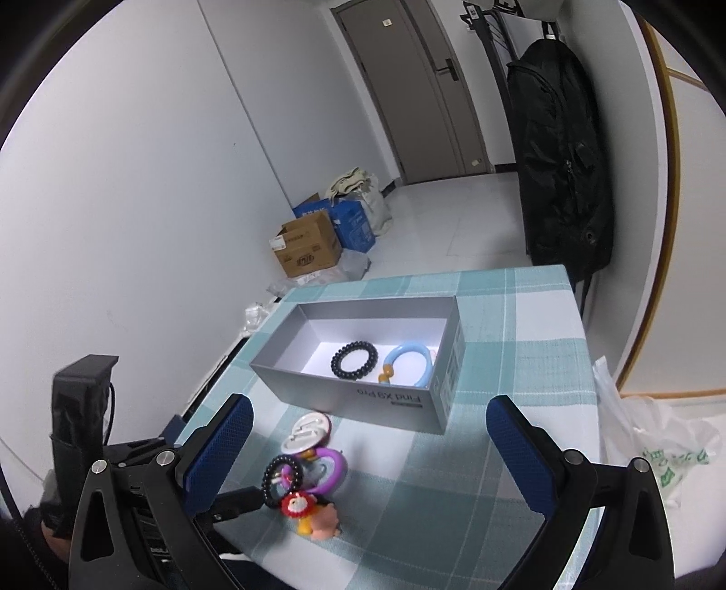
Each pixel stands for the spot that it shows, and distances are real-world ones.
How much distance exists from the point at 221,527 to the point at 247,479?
0.059m

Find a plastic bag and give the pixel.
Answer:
[658, 459]

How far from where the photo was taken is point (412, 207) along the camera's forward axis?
6.140 feet

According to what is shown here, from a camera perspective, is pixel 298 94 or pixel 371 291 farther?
pixel 298 94

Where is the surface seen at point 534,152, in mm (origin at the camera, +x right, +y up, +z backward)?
(247, 245, -316)

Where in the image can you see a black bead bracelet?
(354, 360)

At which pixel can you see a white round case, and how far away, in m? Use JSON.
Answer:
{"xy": [306, 434], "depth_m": 0.227}

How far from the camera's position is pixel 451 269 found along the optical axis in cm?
113.3

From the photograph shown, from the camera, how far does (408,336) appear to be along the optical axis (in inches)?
10.80

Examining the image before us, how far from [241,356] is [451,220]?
1.439 metres

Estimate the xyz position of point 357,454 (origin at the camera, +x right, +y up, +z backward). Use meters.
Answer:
(-0.011, -0.113, -0.207)

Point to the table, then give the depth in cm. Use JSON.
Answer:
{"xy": [522, 327], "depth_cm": 24.5}

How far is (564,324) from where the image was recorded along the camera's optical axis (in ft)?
0.732

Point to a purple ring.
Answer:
(337, 468)

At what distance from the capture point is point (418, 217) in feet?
5.540

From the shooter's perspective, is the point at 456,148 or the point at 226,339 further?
the point at 456,148

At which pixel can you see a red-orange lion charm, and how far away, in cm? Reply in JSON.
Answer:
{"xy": [309, 513], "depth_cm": 14.9}

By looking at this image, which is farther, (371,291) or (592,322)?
(592,322)

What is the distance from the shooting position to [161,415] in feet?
2.558

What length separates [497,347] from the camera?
9.45 inches

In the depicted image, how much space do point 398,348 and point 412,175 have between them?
2.485 meters

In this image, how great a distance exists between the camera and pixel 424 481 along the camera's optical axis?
0.559 feet

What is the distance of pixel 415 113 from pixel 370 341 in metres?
2.398
